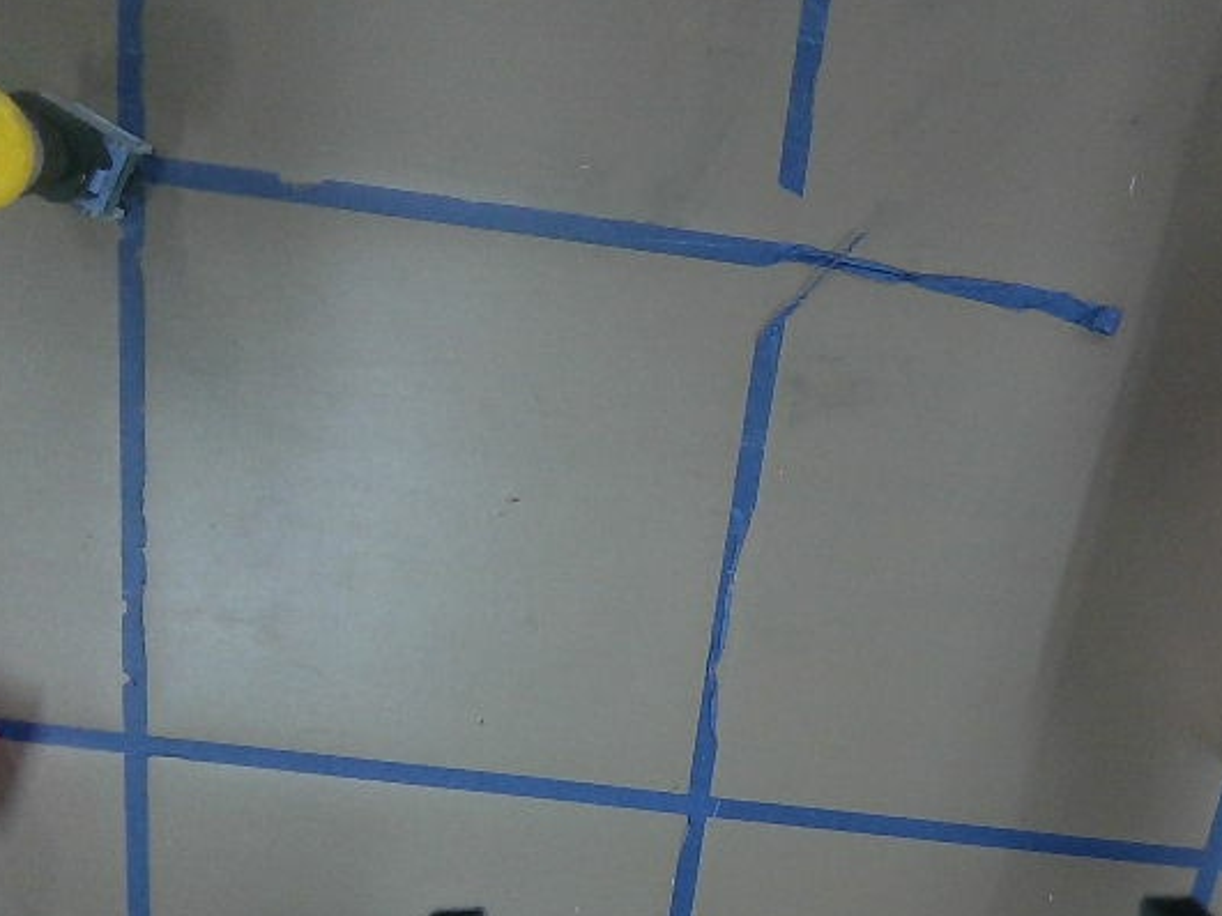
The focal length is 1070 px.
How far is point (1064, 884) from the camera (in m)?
0.489
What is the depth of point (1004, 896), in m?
0.490
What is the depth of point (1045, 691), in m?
0.462
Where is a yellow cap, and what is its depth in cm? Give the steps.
Pixel: (10, 130)
Opposite edges: (12, 102), (12, 201)
Apparent span = 201 - 102 = 99 px
True span ≈ 2.9 cm
Distance = focal length × true span / apparent span = 1070 × 2.9 / 99 = 31.3 cm
